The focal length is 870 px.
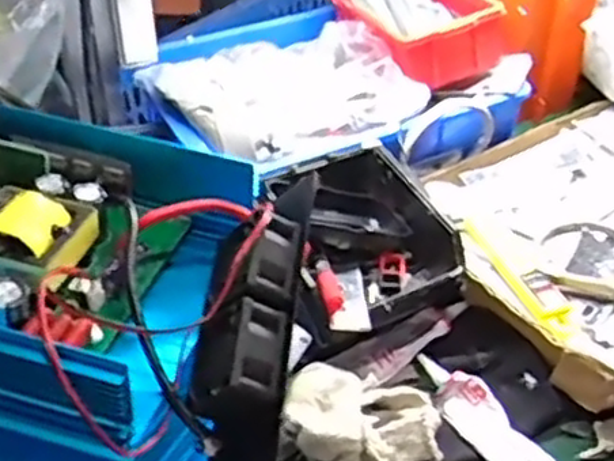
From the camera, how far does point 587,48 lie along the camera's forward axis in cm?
77.8

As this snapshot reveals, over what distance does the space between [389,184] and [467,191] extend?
0.073m

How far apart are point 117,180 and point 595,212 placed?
43.2cm

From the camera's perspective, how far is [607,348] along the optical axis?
593mm

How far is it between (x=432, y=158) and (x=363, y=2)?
0.151 meters

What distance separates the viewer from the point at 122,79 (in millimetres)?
746

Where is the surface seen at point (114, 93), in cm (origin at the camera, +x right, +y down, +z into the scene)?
(-16.4, -11.8, 75.2)

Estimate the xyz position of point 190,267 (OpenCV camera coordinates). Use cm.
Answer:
(-5.4, 1.7, 41.1)

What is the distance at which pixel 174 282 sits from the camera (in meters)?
0.407

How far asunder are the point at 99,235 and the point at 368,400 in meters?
0.230

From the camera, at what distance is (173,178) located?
1.393ft

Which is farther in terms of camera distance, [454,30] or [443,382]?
[454,30]

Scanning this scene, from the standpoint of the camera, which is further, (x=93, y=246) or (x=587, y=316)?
(x=587, y=316)

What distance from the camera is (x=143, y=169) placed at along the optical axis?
0.426 metres

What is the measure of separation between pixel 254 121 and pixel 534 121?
294 mm

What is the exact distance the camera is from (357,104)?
2.280ft

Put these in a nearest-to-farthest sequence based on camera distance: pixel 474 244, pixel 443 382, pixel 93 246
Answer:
pixel 93 246
pixel 443 382
pixel 474 244

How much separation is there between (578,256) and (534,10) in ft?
0.738

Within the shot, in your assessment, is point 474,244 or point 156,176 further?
point 474,244

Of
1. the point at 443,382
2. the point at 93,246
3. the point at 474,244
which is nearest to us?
the point at 93,246

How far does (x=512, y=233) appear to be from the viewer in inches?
26.80

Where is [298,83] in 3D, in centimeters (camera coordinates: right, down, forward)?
(-0.7, -12.0, 71.6)

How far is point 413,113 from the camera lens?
0.701 metres
